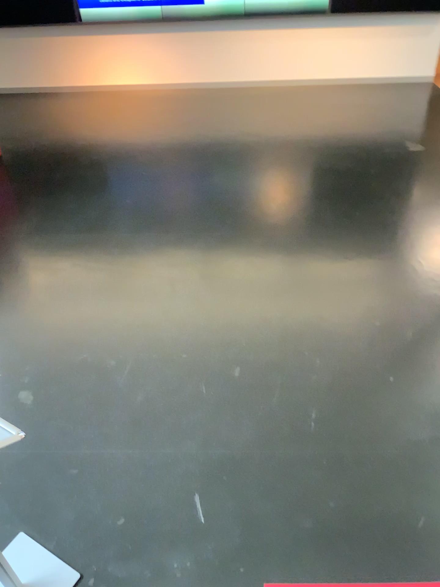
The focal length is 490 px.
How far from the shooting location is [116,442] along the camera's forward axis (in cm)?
231

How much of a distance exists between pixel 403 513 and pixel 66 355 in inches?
74.0

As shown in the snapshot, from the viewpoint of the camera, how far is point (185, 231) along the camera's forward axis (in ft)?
12.5

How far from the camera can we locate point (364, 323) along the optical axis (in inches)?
115

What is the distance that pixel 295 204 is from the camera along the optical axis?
4102 mm

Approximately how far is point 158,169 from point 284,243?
5.81ft

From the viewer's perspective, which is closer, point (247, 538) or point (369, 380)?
point (247, 538)

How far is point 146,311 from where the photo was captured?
3.06 m

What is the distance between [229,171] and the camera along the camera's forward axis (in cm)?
466

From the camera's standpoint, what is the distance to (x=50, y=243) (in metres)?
3.74

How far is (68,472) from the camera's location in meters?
2.19

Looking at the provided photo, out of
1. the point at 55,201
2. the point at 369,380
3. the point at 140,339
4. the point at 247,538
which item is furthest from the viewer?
the point at 55,201

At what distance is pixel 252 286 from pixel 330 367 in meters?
0.82

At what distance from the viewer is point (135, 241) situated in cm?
373

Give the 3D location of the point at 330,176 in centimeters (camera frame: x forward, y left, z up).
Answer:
(452, -103, 103)

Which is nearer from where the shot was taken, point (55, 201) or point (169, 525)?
point (169, 525)

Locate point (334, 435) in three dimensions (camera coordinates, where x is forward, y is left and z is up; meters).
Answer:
(2.30, -0.55, -0.70)

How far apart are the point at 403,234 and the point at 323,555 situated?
252 centimetres

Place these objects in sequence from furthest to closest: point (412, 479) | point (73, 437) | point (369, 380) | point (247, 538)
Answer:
point (369, 380) → point (73, 437) → point (412, 479) → point (247, 538)

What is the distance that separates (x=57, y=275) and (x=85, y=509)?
178 cm

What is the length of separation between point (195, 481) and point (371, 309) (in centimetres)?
154

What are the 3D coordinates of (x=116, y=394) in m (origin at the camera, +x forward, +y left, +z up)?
(2.54, 0.53, -0.56)

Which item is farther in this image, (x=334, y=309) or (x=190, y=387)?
(x=334, y=309)
